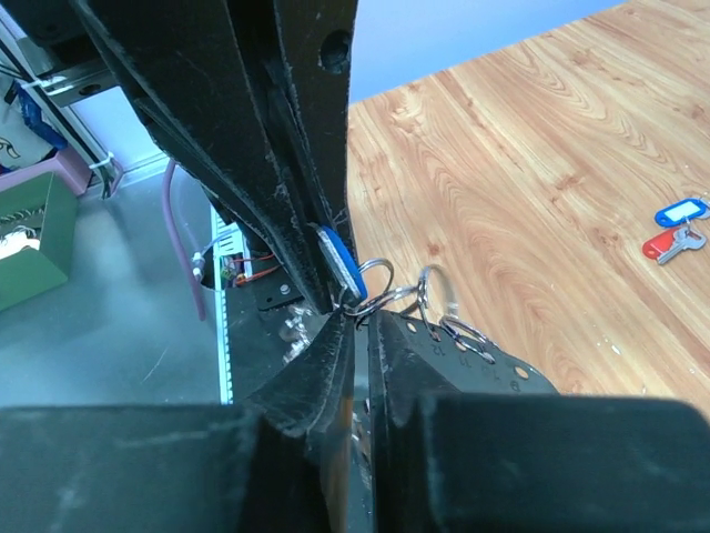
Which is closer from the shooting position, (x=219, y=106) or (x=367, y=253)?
(x=219, y=106)

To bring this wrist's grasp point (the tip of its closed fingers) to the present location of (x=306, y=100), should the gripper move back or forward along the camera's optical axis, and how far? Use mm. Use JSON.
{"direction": "back", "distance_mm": 51}

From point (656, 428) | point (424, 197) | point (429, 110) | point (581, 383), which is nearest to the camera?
point (656, 428)

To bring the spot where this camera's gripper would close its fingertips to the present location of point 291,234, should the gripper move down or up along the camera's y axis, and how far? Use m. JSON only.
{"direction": "up", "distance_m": 0.025}

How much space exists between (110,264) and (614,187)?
2.036ft

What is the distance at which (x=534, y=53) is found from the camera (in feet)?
2.304

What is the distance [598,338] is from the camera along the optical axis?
0.399 m

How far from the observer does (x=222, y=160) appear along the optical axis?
0.324 ft

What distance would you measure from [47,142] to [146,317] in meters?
0.352

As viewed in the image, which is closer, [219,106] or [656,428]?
[656,428]

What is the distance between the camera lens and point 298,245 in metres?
0.123

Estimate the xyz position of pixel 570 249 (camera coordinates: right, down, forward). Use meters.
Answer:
(0.212, -0.017, 0.464)

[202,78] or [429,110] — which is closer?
[202,78]

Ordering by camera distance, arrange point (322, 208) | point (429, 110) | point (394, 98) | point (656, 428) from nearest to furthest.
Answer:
point (656, 428) → point (322, 208) → point (429, 110) → point (394, 98)

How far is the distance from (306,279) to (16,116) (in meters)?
0.733

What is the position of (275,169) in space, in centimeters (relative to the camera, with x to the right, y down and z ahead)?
(-1.8, -2.1, 10.5)

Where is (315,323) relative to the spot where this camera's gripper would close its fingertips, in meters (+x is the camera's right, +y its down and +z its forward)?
(-0.036, 0.040, 0.330)

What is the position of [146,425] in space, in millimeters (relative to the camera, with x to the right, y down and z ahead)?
(-15, 11, 34)

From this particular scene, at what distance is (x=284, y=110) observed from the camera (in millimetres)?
100

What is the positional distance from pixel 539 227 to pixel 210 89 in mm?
460

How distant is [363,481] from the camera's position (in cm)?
37.5

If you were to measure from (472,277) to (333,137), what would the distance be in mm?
387

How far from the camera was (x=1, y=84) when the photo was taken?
654 millimetres

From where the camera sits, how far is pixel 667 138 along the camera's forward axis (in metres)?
0.525

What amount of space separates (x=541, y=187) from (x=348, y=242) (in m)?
0.455

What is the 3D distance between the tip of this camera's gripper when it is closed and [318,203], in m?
0.046

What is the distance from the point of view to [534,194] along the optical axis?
0.522 m
